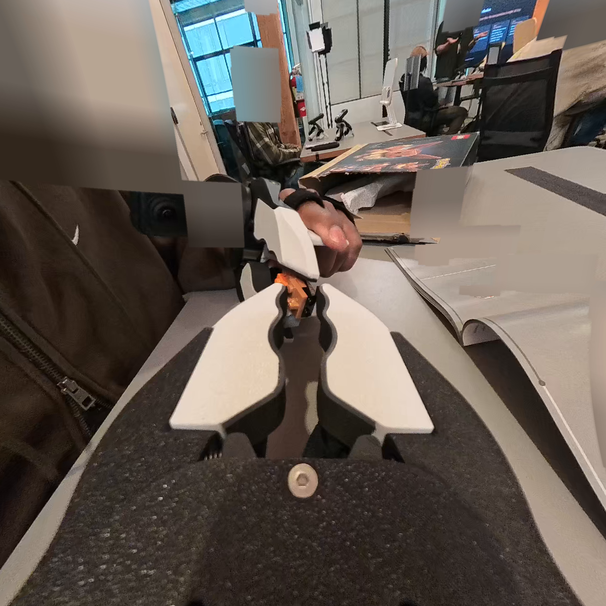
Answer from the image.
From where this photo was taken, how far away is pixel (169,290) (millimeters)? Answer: Maybe 344 millimeters.
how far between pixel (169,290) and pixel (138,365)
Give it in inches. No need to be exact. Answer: I'd say 4 inches.
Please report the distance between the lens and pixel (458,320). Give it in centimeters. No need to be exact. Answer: 23 centimeters.
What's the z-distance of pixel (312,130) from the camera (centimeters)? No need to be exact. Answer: It's 207 centimeters away.
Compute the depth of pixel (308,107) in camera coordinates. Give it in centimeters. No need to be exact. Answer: Looks like 491 centimeters.
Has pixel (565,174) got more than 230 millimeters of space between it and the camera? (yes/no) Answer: yes
